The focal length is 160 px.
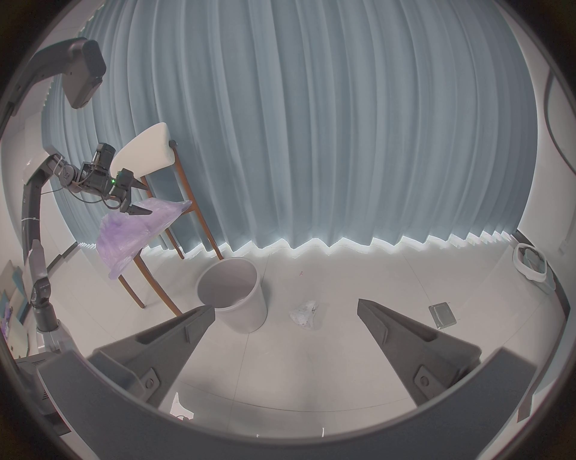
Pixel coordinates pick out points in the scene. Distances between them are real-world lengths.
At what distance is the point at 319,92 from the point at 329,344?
93.9 centimetres

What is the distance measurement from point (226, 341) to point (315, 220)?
27.09 inches

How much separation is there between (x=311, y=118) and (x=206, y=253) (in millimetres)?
926

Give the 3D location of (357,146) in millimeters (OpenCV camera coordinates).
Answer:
(288, -353, 570)

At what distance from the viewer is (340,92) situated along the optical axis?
1.492 feet

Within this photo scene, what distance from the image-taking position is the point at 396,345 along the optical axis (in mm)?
55

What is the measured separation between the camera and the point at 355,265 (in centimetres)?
74.5

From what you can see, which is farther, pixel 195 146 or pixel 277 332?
pixel 195 146

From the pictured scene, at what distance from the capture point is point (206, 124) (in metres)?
0.57

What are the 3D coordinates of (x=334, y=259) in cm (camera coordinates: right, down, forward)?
(24.4, 15.2, 79.5)

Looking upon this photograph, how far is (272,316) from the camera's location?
22.24 inches

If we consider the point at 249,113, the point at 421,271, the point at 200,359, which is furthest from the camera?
the point at 421,271

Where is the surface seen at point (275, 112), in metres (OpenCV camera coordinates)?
(-0.049, -0.461, 0.517)

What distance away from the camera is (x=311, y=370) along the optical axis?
39.0 centimetres

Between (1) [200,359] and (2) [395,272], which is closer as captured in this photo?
(1) [200,359]

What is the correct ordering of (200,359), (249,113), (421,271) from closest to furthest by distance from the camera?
(200,359)
(249,113)
(421,271)

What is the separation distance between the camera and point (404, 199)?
0.66 m

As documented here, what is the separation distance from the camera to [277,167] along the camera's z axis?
65.6 cm

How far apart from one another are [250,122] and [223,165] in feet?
0.82

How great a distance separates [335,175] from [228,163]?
1.664 feet

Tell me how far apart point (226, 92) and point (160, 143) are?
337mm

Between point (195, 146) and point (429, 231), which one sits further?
point (429, 231)

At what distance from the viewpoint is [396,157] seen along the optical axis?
56.4 cm
